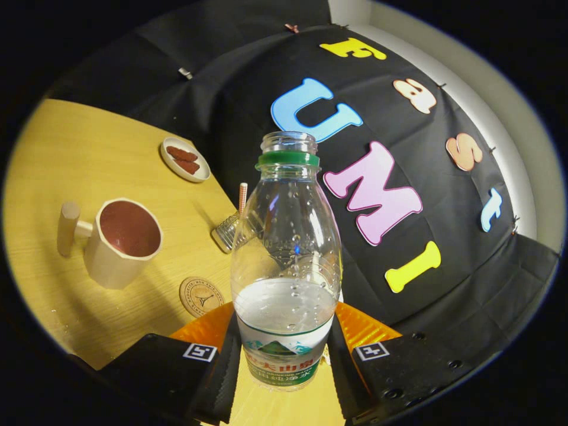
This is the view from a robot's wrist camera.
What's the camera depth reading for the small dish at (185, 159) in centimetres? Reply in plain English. Around 60.0 centimetres.
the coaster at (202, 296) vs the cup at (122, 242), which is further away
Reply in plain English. The coaster is the farther one.
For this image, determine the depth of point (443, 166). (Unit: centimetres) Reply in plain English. Estimated at 58.3 centimetres.
